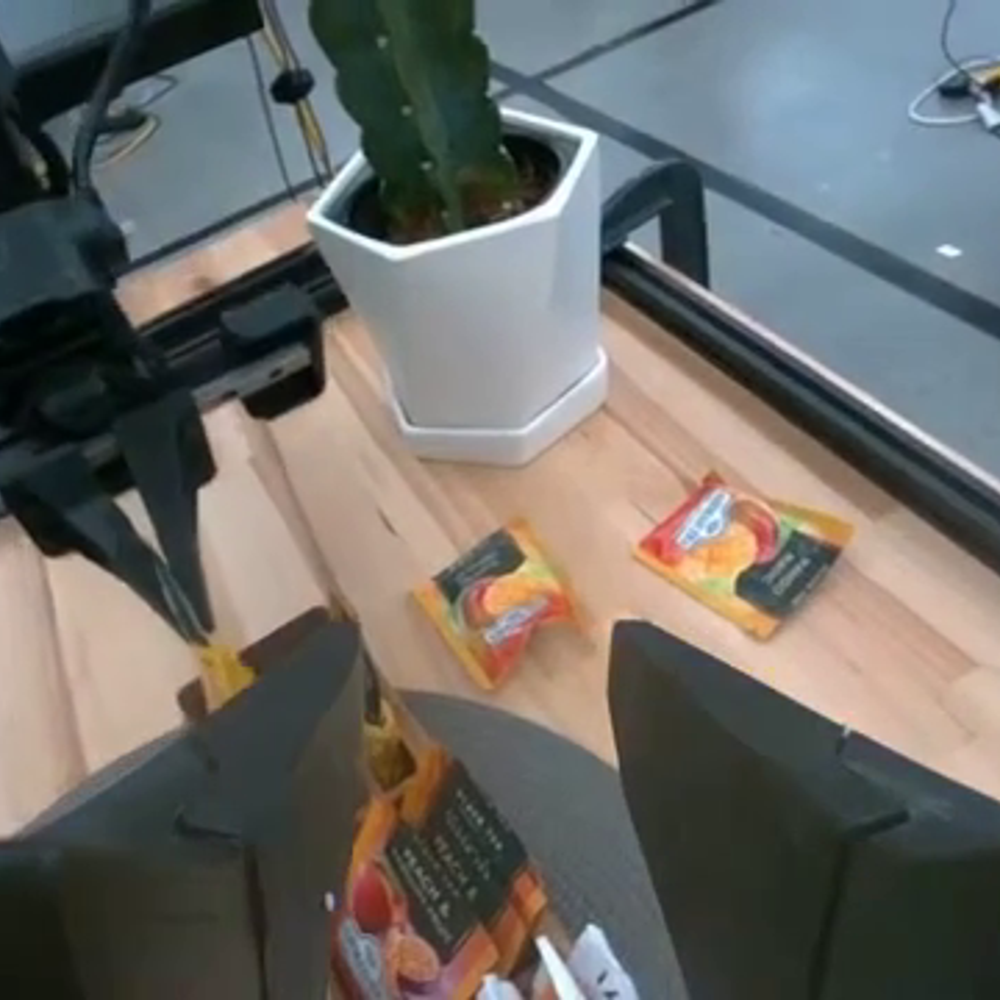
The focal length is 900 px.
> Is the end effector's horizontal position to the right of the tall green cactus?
yes
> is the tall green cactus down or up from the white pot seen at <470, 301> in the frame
up
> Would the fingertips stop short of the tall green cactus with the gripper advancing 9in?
yes
